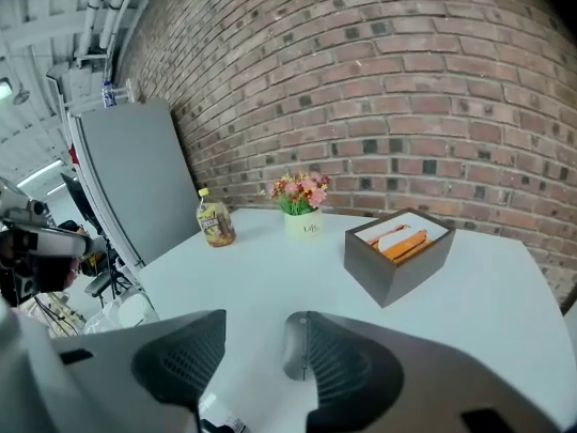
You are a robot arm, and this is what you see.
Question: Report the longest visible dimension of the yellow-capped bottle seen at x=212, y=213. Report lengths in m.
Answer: It's 0.197 meters long.

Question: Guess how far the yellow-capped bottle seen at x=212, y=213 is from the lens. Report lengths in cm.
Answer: 49.5 centimeters.

